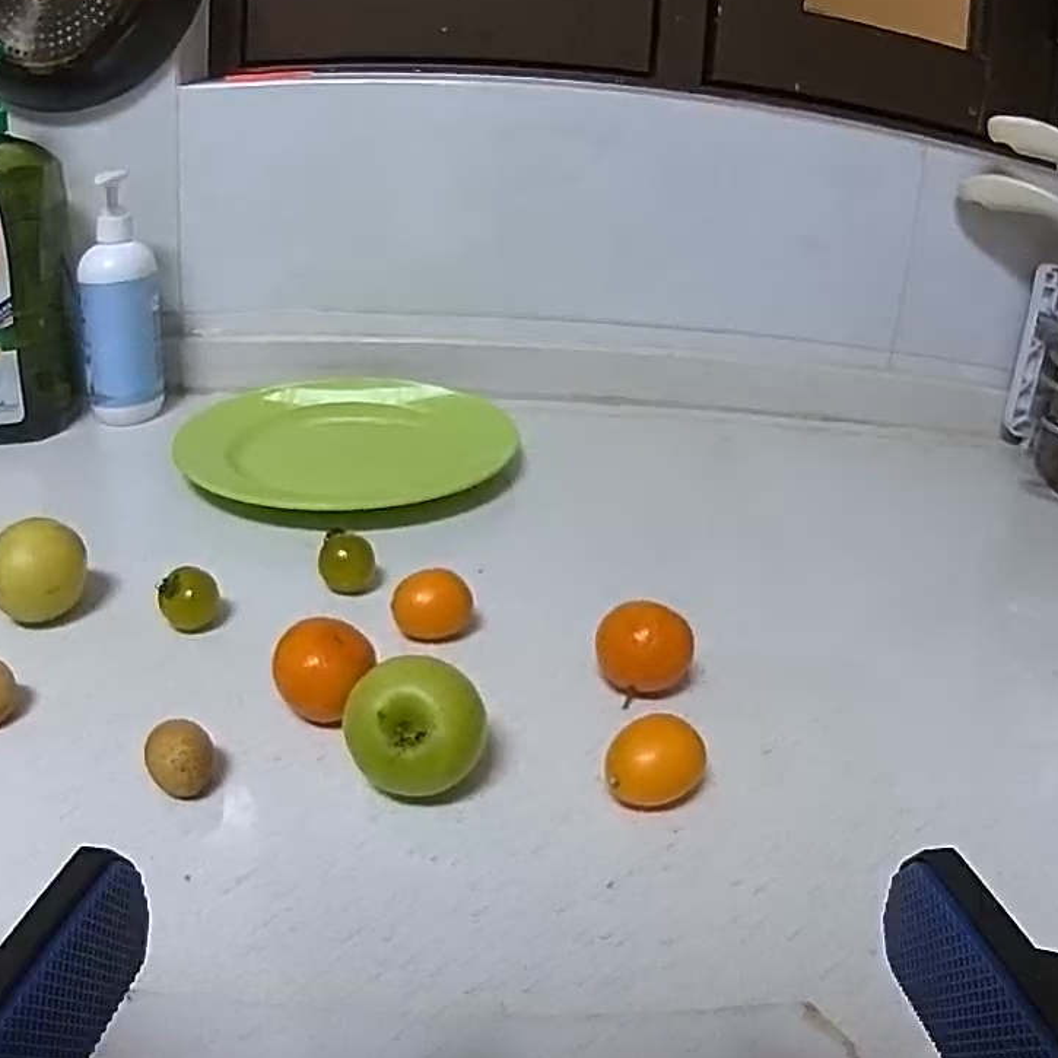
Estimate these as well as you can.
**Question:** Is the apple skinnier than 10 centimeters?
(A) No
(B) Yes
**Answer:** B

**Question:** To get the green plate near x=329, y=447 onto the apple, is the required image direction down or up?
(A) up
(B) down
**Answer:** B

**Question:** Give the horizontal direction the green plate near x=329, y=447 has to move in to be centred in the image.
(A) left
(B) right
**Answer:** B

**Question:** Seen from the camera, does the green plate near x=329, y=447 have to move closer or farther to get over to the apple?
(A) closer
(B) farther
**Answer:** A

